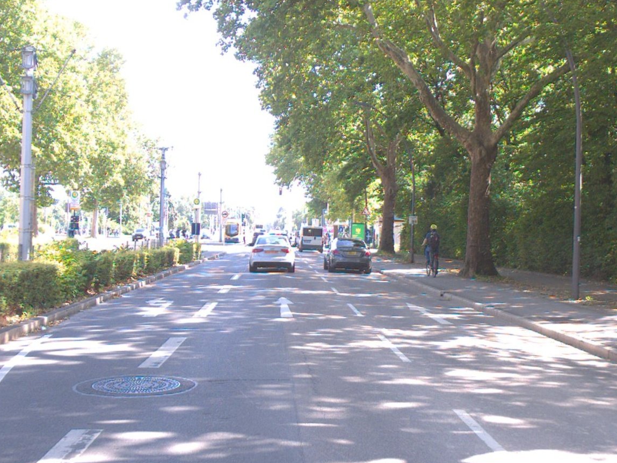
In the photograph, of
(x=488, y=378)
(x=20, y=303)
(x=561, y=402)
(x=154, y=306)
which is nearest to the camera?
(x=561, y=402)

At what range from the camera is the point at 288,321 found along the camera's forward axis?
14.7 m

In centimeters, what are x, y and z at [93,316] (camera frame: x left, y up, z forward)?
(386, -146, 1555)

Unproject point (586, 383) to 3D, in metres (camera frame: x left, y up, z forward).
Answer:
(-3.02, -1.57, 9.43)

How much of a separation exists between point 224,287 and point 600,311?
10.2 metres

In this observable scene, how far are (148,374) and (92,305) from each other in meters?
9.31

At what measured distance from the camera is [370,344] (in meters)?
12.1

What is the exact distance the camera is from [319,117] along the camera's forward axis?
176ft

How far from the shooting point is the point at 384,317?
16.2 meters

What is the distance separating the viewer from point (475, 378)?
9.47 m

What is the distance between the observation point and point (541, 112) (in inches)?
1124

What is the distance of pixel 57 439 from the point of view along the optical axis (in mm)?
6311

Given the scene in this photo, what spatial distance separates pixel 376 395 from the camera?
26.9ft

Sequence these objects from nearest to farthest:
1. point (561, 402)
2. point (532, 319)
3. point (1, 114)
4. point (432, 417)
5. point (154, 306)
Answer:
1. point (432, 417)
2. point (561, 402)
3. point (532, 319)
4. point (154, 306)
5. point (1, 114)

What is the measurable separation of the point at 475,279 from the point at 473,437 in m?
21.2

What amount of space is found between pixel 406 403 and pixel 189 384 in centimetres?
213

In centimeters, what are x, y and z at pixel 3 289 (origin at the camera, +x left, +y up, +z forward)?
(472, -86, 1341)

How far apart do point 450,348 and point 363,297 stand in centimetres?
884

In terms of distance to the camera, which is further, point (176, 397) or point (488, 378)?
point (488, 378)

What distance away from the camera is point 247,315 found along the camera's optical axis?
1577 cm

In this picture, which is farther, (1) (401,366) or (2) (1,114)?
(2) (1,114)

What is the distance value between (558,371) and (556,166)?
2041 cm

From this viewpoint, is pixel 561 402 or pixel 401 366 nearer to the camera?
pixel 561 402
